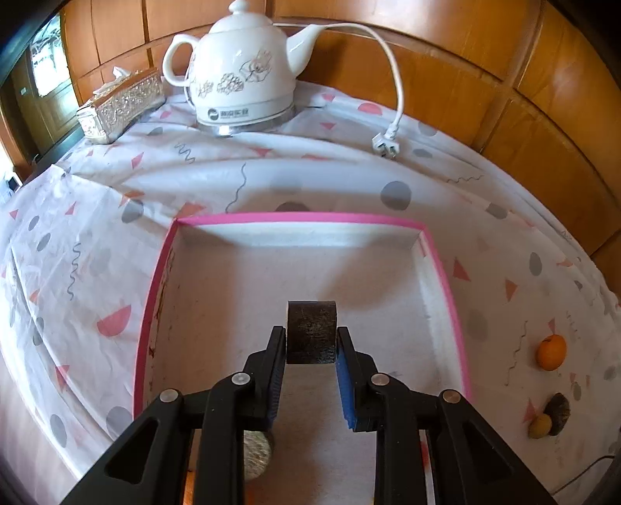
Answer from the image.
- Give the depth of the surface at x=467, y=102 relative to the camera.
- 8.7 inches, roughly.
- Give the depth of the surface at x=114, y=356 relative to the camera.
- 4.8 inches, roughly.
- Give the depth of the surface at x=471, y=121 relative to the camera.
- 9.4 inches, roughly.
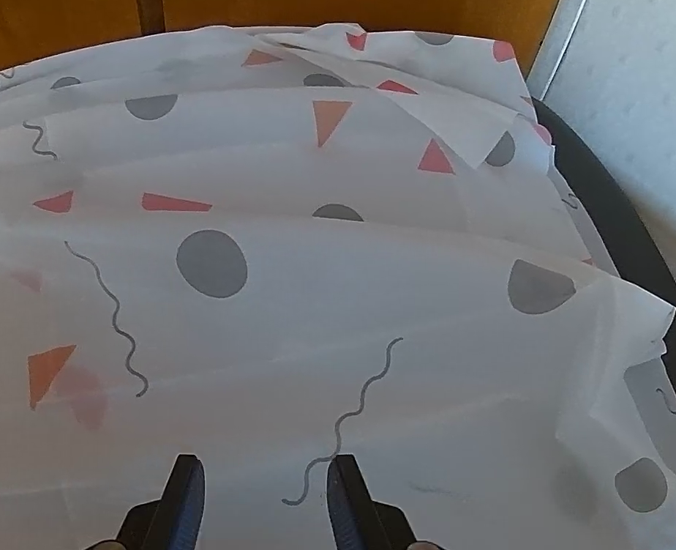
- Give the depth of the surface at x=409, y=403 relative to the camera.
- 7.2 inches, roughly.
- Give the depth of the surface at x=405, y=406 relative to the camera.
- 7.2 inches, roughly.
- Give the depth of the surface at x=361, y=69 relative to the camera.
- 11.5 inches, roughly.
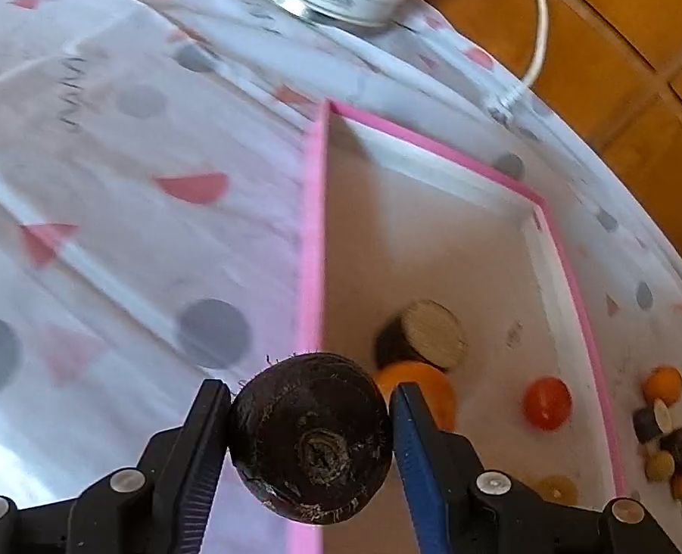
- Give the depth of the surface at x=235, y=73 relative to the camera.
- 11.1 inches, roughly.
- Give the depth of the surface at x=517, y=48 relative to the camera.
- 18.4 inches, roughly.
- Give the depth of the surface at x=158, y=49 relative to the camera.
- 10.3 inches, roughly.
